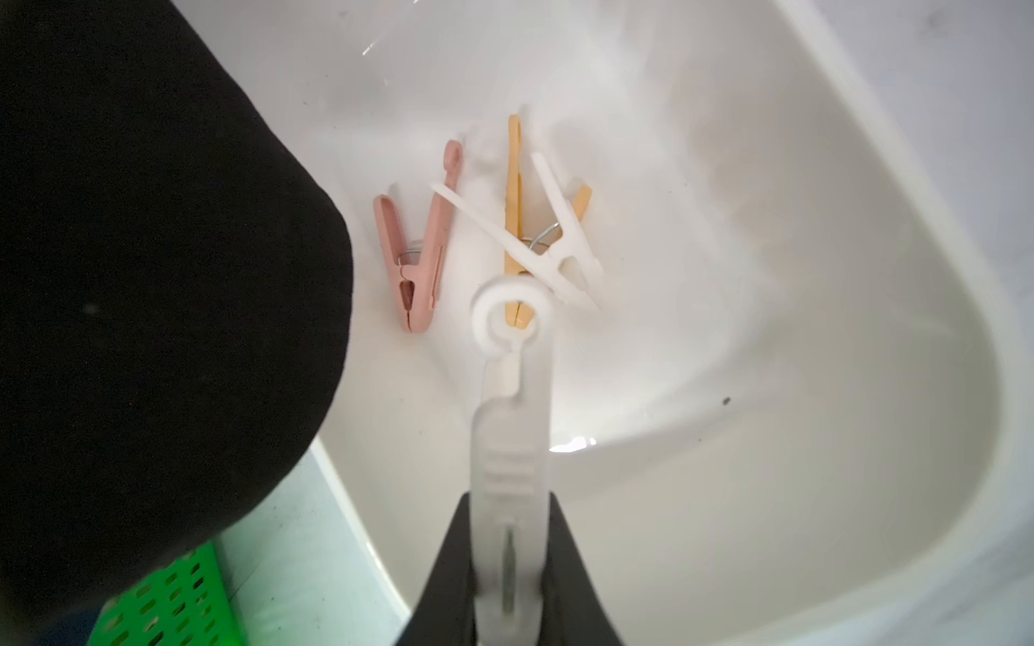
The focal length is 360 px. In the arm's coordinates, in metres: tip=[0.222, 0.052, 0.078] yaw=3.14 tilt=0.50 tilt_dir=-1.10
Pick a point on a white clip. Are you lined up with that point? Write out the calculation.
White clip: pixel (572, 245)
Spot straight below the gripper: (507, 515)
Offset right in the picture ~ 0.013 m
Offset up in the picture ~ 0.074 m
Picture right, in the arm's axes = (cos(yaw), sin(yaw)) = (cos(3.14), sin(3.14)) = (-1.000, 0.002)
Picture up, in the arm's axes = (-sin(yaw), cos(yaw)) = (-0.002, -1.000)
Move = offset right * picture right + offset up * picture up = 0.013 * (-1.000, 0.002) + 0.074 * (-0.002, -1.000) = (-0.013, -0.074) m
Goal = tip + move = (0.222, 0.052) + (-0.013, -0.074) = (0.209, -0.022) m
Distance to move = sqrt((-0.013)**2 + (-0.074)**2) = 0.075 m
Lined up (within 0.02 m)? 0.075 >= 0.02, so no
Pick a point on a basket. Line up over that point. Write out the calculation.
Basket: pixel (174, 611)
Spot straight below the gripper: (507, 515)
Offset right in the picture ~ -0.179 m
Offset up in the picture ~ -0.092 m
Picture right, in the arm's axes = (cos(yaw), sin(yaw)) = (cos(3.14), sin(3.14)) = (-1.000, 0.002)
Picture up, in the arm's axes = (-sin(yaw), cos(yaw)) = (-0.002, -1.000)
Move = offset right * picture right + offset up * picture up = -0.179 * (-1.000, 0.002) + (-0.092) * (-0.002, -1.000) = (0.179, 0.092) m
Goal = tip + move = (0.222, 0.052) + (0.179, 0.092) = (0.401, 0.144) m
Distance to move = sqrt(0.179**2 + 0.092**2) = 0.201 m
Lined up already (within 0.02 m)? 0.201 >= 0.02, so no
